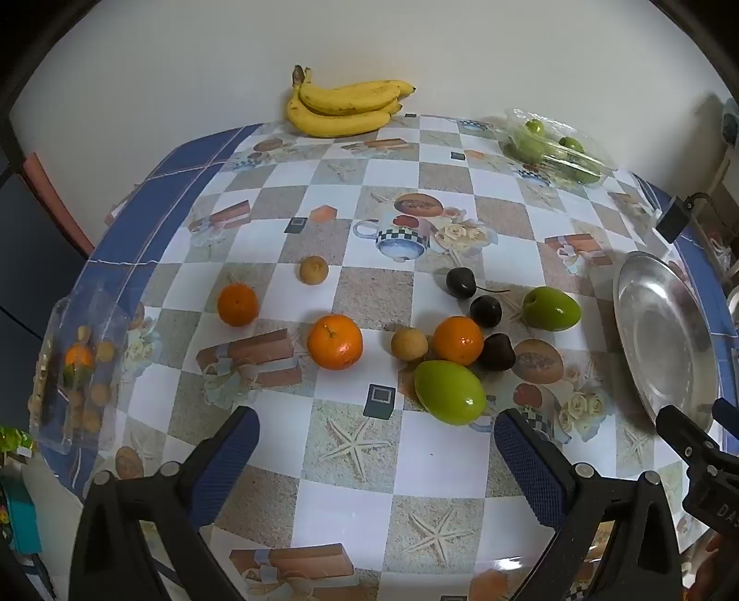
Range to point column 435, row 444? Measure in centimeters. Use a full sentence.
From the viewpoint of this photo, point column 435, row 444 is 18.7 cm away.

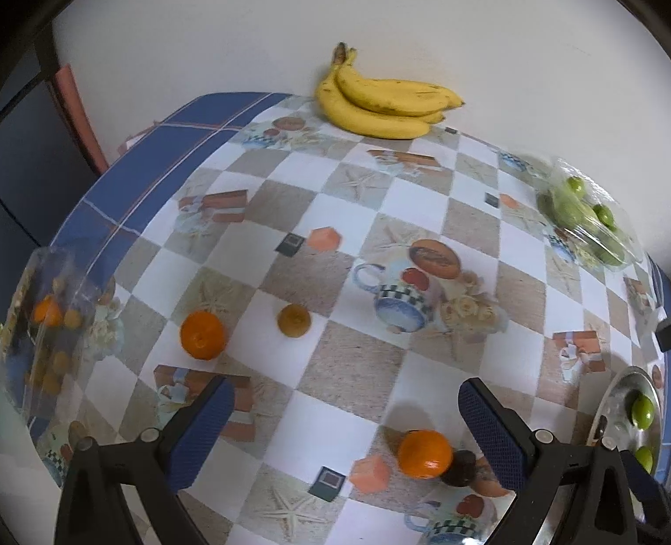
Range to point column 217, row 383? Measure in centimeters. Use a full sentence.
From the viewpoint of this photo, point column 217, row 383 is 9.3 cm away.

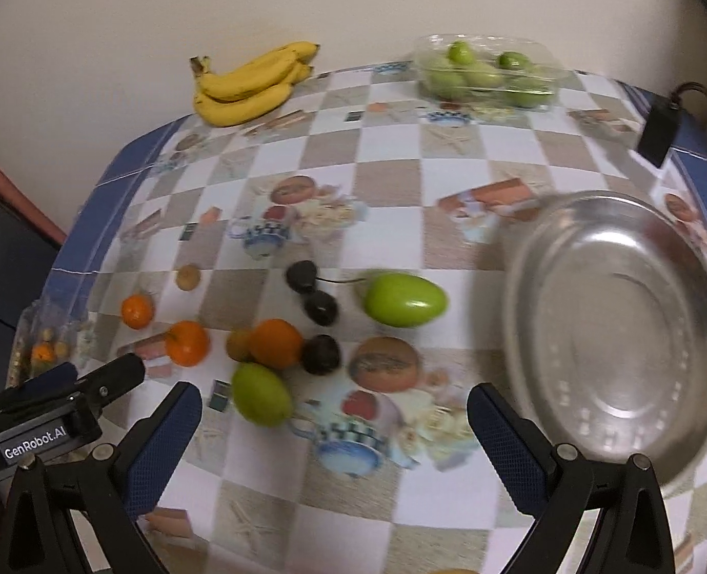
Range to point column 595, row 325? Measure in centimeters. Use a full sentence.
From the viewpoint of this photo, point column 595, row 325 is 18.4 cm away.

